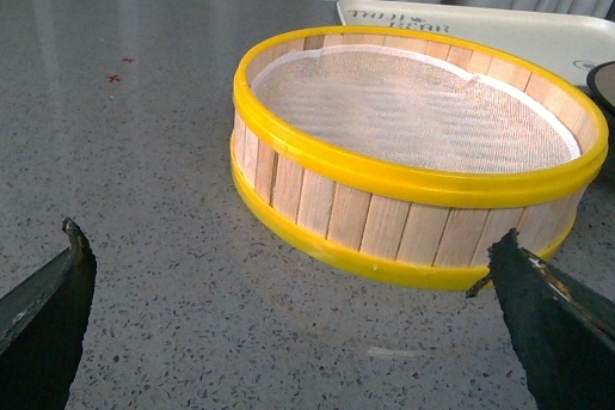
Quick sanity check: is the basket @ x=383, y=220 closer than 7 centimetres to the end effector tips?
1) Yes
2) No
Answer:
2
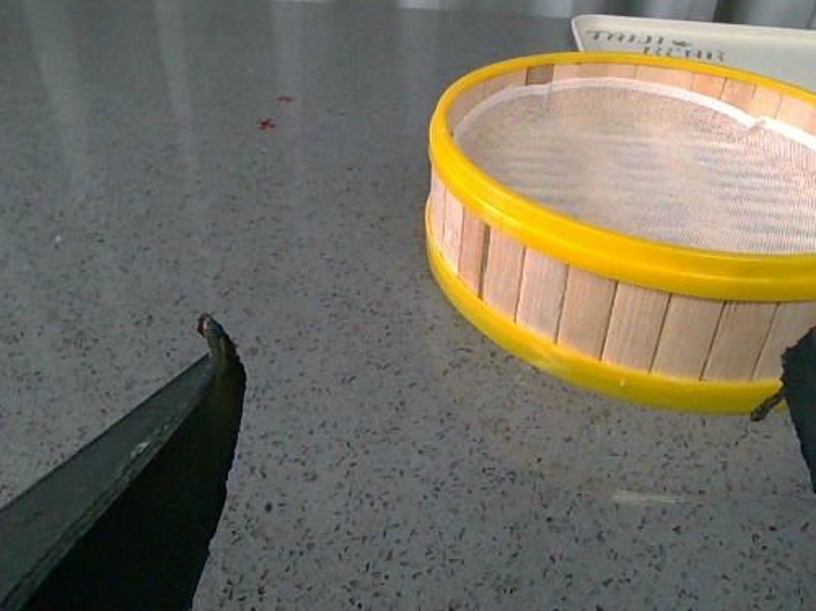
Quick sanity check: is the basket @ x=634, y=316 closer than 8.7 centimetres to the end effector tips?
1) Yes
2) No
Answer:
2
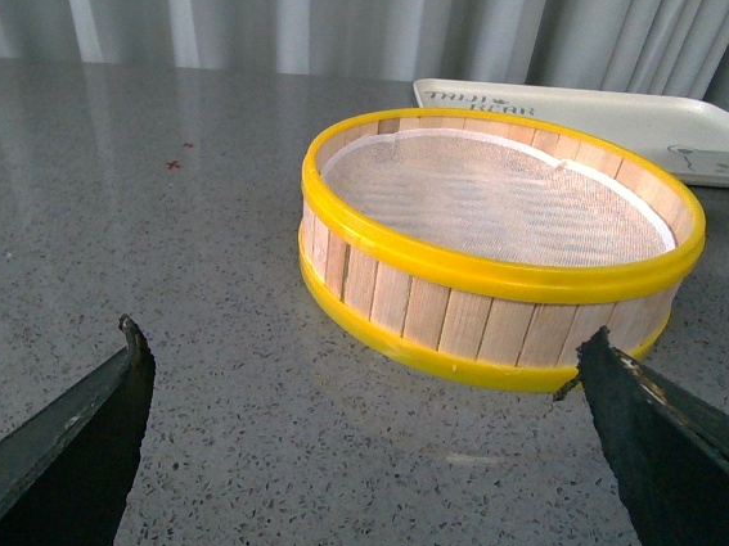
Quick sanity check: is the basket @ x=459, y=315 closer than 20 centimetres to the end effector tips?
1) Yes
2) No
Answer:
1
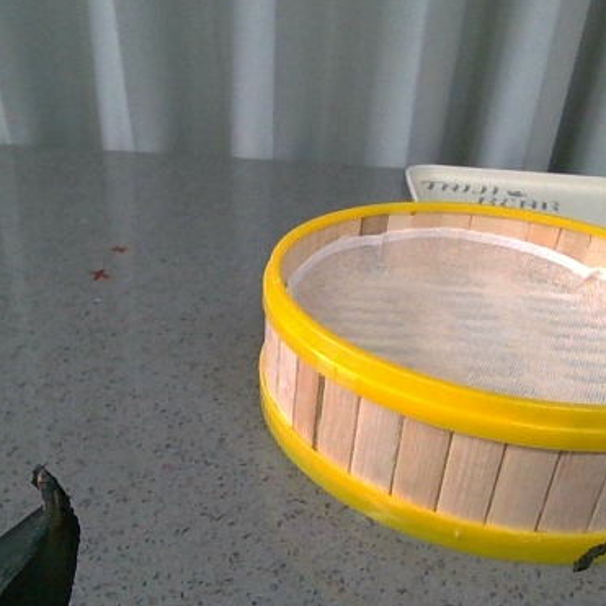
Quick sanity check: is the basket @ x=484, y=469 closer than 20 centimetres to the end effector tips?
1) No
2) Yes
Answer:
2
